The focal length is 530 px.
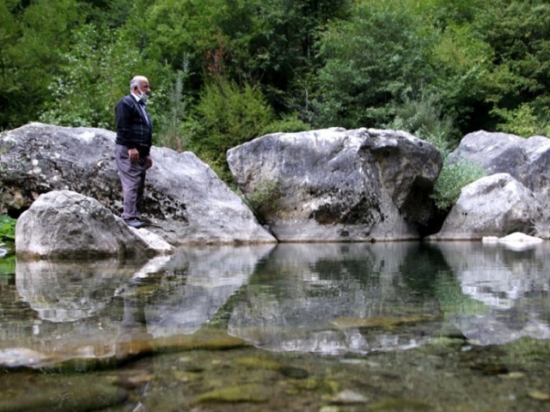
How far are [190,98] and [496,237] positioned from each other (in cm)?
1105

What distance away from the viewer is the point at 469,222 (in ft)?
40.4

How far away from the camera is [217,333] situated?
2093 millimetres

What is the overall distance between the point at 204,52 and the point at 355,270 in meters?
17.5

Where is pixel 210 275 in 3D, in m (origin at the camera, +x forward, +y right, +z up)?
(4.45, -0.55, -0.59)

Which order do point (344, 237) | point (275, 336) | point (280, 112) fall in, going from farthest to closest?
point (280, 112), point (344, 237), point (275, 336)

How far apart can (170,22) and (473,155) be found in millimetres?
13232

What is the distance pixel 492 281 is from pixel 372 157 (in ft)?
27.2

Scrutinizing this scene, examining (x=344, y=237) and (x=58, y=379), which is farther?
(x=344, y=237)

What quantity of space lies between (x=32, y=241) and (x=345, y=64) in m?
14.0

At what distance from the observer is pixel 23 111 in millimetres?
17004

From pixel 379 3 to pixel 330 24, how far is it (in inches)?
79.9

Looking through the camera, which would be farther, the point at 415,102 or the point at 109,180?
the point at 415,102

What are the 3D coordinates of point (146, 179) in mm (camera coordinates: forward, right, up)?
(9678, -2345, 476)

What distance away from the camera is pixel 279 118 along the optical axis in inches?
803

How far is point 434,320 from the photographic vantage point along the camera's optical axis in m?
2.29

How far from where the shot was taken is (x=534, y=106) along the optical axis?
20598 mm

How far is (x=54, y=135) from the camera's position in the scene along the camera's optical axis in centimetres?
944

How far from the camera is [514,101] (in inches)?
853

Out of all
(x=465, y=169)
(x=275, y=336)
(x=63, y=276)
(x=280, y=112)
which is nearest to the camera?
(x=275, y=336)

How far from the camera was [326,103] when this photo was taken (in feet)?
59.1

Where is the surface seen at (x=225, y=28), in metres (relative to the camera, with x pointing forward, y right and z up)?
(20.93, -1.94, 6.98)

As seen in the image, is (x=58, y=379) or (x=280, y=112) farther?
(x=280, y=112)
